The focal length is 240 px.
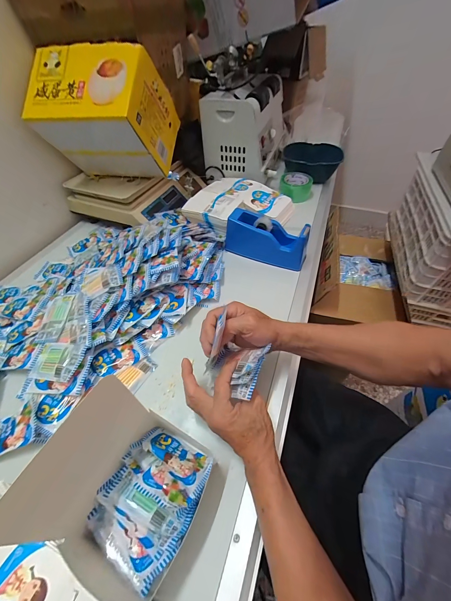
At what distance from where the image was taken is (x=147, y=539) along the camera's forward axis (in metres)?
0.268

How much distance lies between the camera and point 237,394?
323 millimetres

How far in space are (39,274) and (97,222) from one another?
0.248m

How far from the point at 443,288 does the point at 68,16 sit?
134.4 centimetres

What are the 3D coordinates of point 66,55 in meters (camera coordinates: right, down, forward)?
(-0.353, -0.544, 0.536)

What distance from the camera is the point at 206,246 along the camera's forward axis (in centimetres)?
57.4

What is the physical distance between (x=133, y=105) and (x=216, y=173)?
1.265ft

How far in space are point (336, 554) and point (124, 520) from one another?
30.5 cm

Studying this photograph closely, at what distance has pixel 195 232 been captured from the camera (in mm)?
617

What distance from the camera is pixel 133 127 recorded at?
1.741 feet

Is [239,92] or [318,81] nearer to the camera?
[239,92]

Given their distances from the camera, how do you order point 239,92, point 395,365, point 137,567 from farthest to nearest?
point 239,92 → point 395,365 → point 137,567

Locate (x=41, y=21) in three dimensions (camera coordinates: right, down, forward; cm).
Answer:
(-40.2, -60.9, 52.8)

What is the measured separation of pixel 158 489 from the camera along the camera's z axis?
0.908 ft

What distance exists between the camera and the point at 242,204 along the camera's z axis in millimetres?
703

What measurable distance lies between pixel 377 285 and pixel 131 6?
0.858 meters

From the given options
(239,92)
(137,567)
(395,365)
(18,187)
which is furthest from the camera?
(239,92)

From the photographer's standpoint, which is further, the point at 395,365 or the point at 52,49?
the point at 52,49

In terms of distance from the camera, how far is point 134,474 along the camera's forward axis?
30.0cm

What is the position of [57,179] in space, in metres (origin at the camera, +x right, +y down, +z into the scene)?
(-0.496, -0.357, 0.713)

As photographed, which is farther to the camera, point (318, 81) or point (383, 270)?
point (318, 81)

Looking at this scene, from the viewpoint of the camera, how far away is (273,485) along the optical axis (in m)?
0.283

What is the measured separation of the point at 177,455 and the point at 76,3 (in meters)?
0.866
